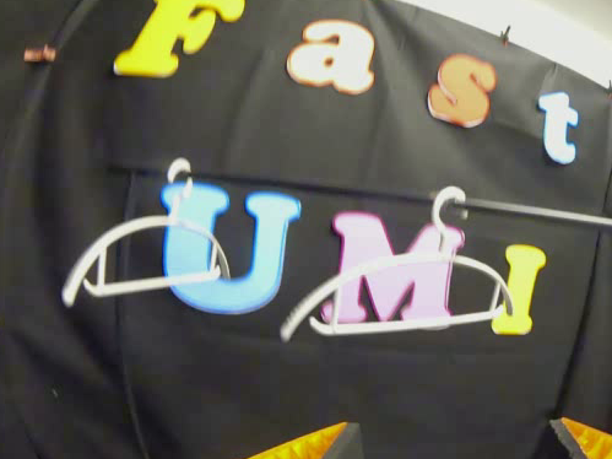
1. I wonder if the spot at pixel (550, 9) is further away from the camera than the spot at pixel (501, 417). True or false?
true
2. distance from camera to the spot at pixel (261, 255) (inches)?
The camera is 35.8 inches from the spot at pixel (261, 255).
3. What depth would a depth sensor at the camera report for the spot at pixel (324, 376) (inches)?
Roughly 36.2 inches.
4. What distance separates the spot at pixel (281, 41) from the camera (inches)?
I'd say 37.0 inches.
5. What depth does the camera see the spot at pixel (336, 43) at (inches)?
Looks like 37.8 inches.
